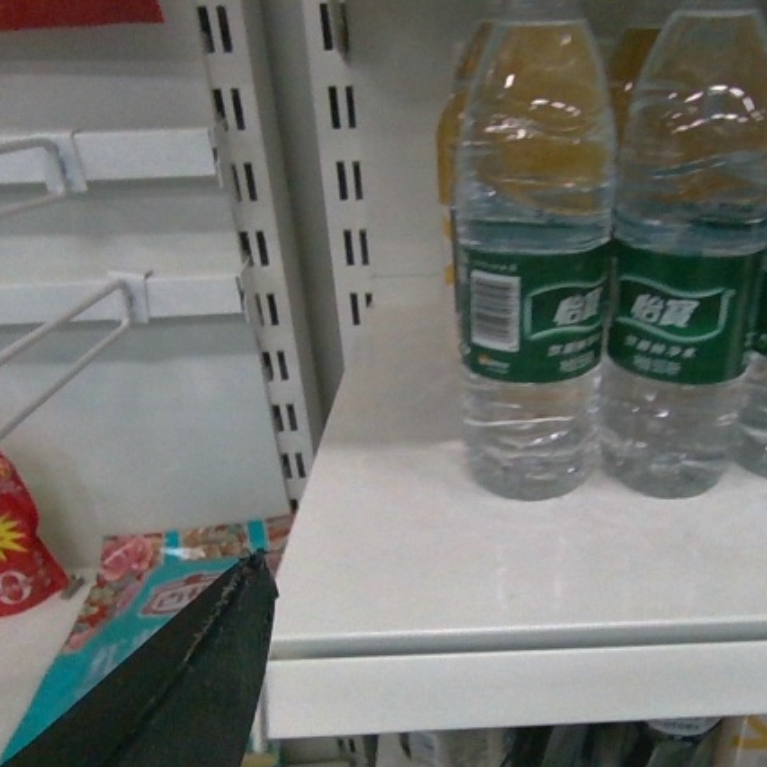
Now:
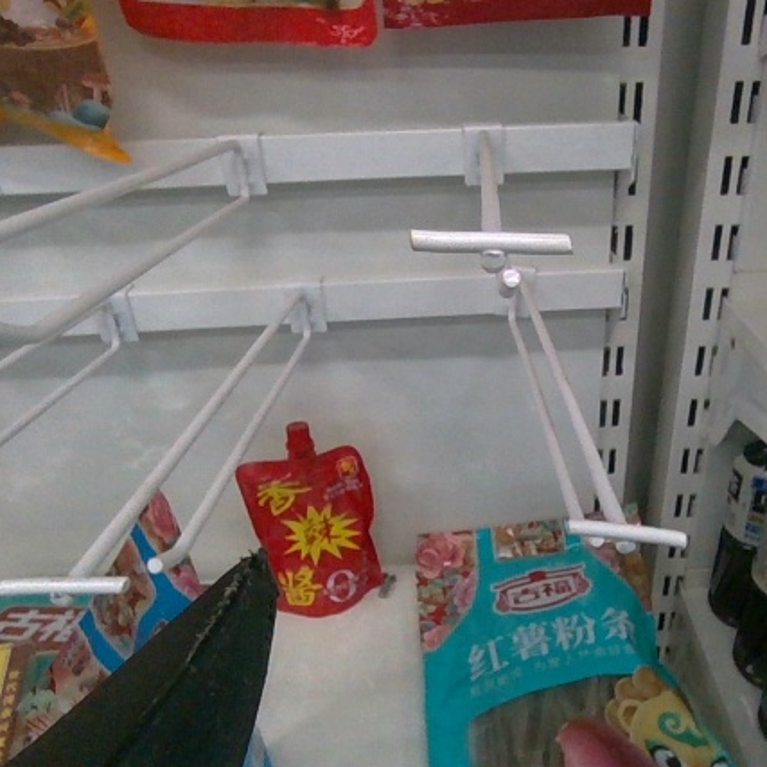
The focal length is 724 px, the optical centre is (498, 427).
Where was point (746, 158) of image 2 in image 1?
[357, 163]
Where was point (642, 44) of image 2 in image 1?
[228, 50]
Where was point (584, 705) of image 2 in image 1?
hidden
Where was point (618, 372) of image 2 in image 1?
[285, 376]
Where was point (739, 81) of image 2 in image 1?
[331, 86]
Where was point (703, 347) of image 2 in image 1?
hidden
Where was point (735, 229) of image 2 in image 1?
[363, 233]
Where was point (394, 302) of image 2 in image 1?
[7, 307]
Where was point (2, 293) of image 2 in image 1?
out of view
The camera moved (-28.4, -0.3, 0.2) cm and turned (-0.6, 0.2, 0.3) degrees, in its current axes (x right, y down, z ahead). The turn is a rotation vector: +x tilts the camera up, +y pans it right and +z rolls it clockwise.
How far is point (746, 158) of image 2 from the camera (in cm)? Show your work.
Match in image 1: (357, 163)
Lens distortion: small
With the camera's turn undone = (357, 163) rotated by (0.6, -0.2, -0.3) degrees = (352, 155)
Shift in x = 352 - 746 = -394 px
Pixels from centre = 352 - 498 = -146 px
Depth = (focal length * move right - pixels from centre * move ahead) / shift = (724 * (-28.4) - (-146) * 0.2) / (-394) = (-20561.6 - (-29.2)) / (-394) = -20532.4 / (-394) = 52.1 cm
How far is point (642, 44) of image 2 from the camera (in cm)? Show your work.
Match in image 1: (228, 50)
Lens distortion: small
With the camera's turn undone = (228, 50) rotated by (0.6, -0.2, -0.3) degrees = (222, 41)
Shift in x = 222 - 642 = -420 px
Pixels from centre = 222 - 498 = -276 px
Depth = (focal length * move right - pixels from centre * move ahead) / shift = (724 * (-28.4) - (-276) * 0.2) / (-420) = (-20561.6 - (-55.2)) / (-420) = -20506.4 / (-420) = 48.8 cm
